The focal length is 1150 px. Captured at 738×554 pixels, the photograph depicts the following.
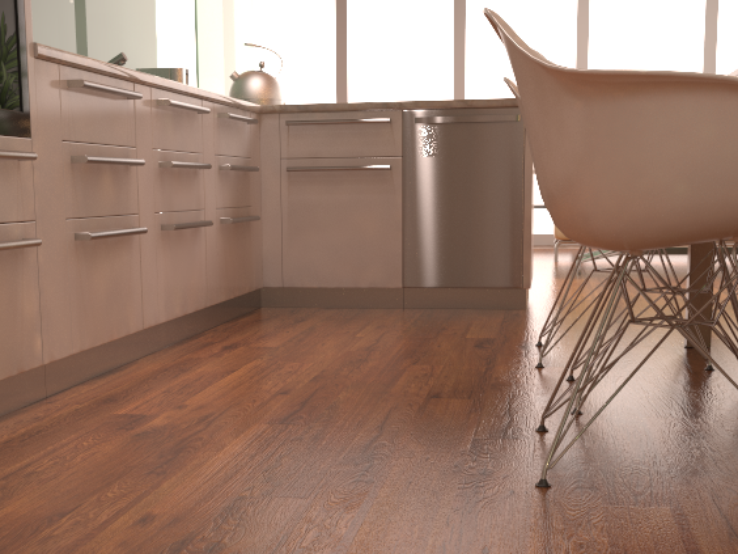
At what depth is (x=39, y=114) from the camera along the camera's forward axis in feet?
9.62

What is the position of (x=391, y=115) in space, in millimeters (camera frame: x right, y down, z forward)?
(97, -691, 5097)

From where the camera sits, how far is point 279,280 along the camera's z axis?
523cm

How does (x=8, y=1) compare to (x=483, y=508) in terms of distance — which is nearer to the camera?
(x=483, y=508)

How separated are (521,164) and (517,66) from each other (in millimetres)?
2887

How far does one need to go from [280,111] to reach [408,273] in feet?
2.97

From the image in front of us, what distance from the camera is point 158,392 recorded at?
3047 millimetres

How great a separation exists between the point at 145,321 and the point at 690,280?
5.81 ft

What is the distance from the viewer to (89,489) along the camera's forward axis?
2.04m

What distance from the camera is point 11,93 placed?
2787mm

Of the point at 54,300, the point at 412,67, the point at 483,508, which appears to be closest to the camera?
the point at 483,508

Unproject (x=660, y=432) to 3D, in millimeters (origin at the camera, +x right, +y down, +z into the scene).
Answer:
(629, 338, 2511)

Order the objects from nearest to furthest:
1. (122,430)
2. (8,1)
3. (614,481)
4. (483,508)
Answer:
(483,508) → (614,481) → (122,430) → (8,1)

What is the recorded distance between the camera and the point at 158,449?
92.8 inches

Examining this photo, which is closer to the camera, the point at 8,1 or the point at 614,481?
the point at 614,481

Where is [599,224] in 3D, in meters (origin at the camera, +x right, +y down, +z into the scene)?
(0.41, -0.09, 2.08)

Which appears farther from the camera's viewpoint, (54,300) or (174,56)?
(174,56)

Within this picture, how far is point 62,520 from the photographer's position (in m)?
1.84

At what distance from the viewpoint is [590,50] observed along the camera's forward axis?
994 cm

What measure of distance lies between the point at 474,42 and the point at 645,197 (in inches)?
326

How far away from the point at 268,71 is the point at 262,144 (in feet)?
17.5

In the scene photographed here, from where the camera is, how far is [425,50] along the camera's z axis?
33.3 ft

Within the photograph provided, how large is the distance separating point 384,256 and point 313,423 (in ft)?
8.42
